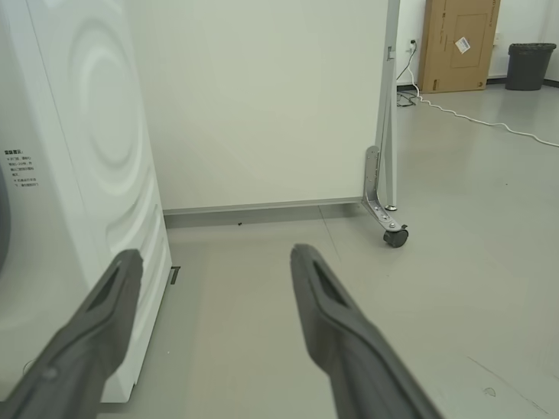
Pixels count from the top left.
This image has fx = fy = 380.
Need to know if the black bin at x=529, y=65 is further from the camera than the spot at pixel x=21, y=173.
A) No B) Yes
B
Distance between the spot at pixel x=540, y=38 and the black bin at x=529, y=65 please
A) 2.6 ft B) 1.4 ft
B
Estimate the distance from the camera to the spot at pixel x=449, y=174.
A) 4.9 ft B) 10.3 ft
A
